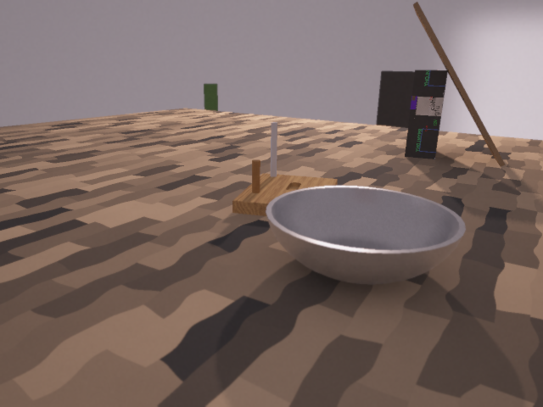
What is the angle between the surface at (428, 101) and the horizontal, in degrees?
~90 deg.

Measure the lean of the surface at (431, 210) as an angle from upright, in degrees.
~16 deg.

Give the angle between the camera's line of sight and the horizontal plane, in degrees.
~18 deg.

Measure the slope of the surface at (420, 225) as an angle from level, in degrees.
~54 deg.

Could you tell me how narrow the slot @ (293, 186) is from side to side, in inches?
~0.4 inches.

